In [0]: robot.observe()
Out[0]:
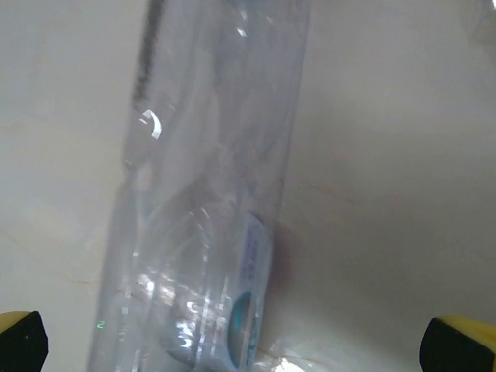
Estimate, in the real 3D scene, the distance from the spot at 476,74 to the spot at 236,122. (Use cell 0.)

Roughly 3.4 inches.

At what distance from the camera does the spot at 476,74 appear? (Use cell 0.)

I'd estimate 5.3 inches.

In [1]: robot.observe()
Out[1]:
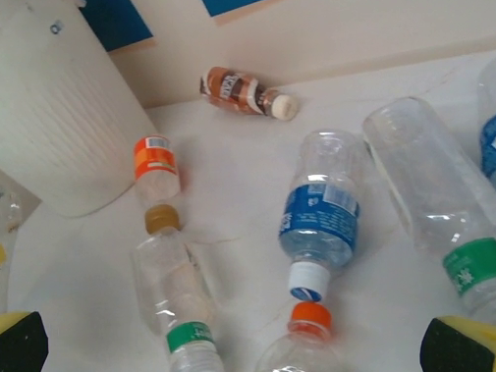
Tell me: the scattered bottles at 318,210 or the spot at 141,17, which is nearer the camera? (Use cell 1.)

The scattered bottles at 318,210, I think.

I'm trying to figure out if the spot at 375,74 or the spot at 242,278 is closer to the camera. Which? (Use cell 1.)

The spot at 242,278 is the nearer one.

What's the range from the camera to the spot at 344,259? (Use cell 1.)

Roughly 12.3 inches.

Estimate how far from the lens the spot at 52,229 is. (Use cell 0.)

The camera is 7.3 inches from the spot at 52,229.

